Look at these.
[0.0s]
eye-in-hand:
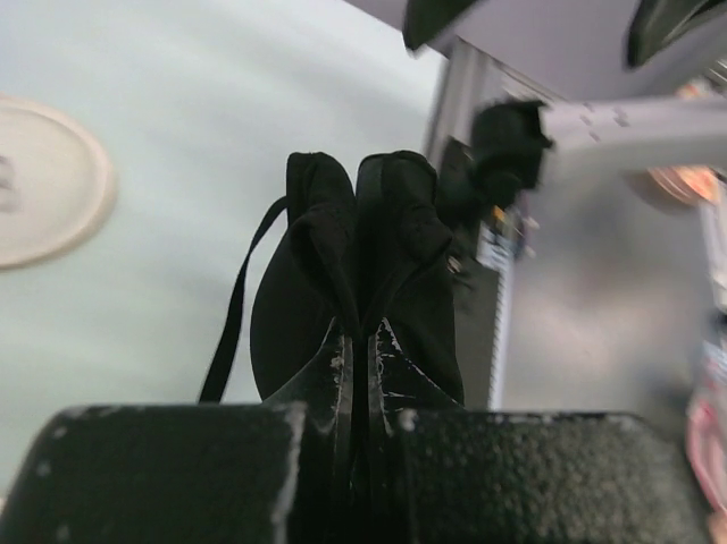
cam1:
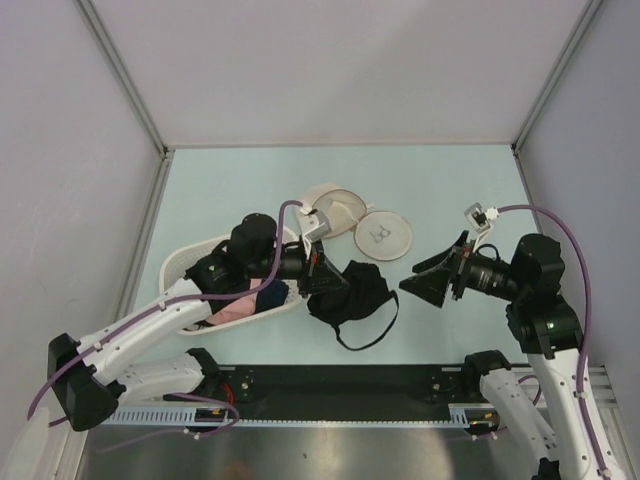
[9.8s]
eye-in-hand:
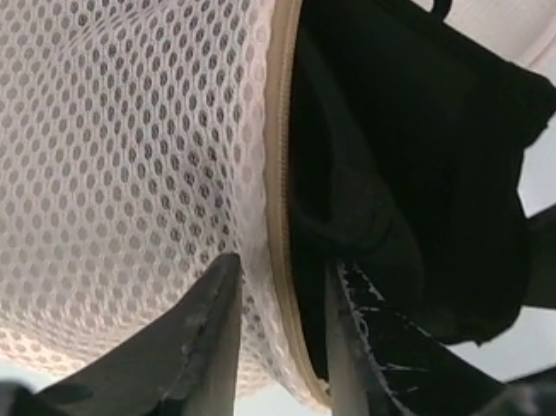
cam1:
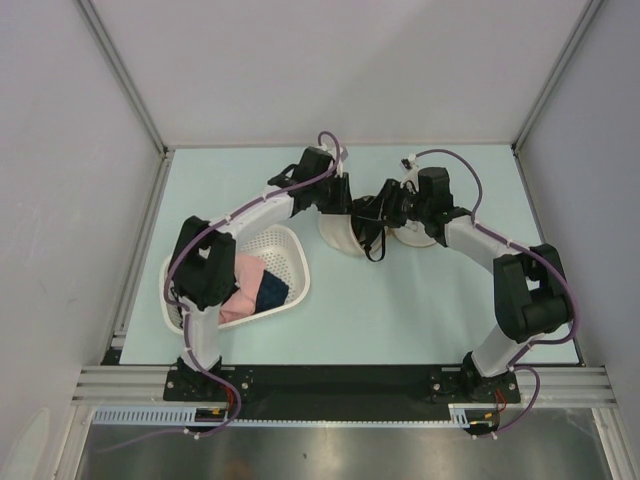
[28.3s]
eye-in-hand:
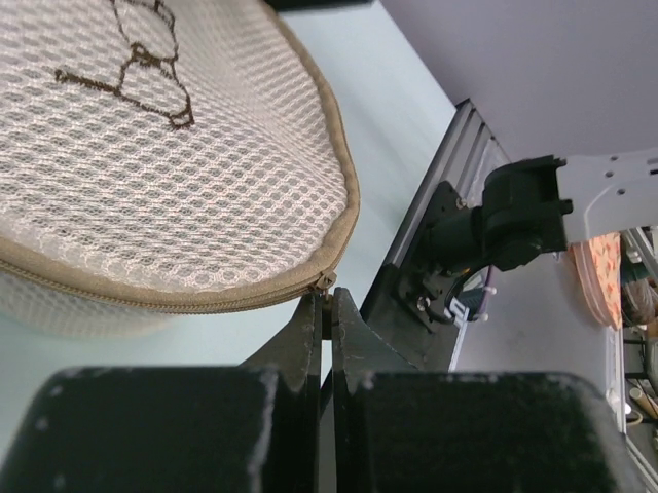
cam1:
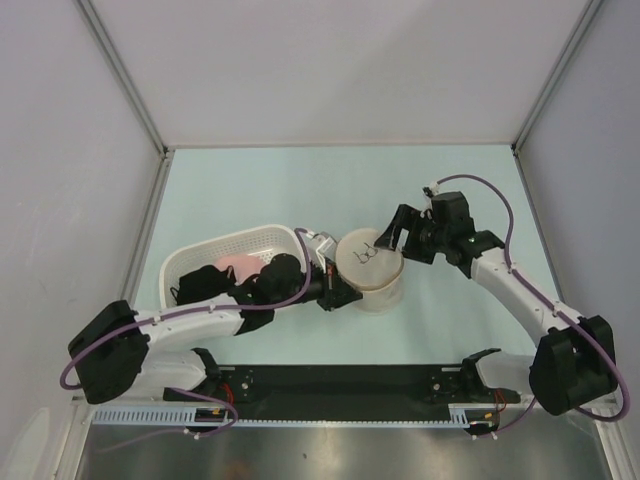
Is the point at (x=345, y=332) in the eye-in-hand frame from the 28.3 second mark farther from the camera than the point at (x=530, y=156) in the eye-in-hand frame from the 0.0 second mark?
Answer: no
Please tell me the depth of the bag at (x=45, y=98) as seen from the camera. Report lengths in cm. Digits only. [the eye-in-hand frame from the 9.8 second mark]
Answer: 17.0
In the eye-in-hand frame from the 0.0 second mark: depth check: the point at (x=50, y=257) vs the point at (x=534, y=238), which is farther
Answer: point at (x=534, y=238)
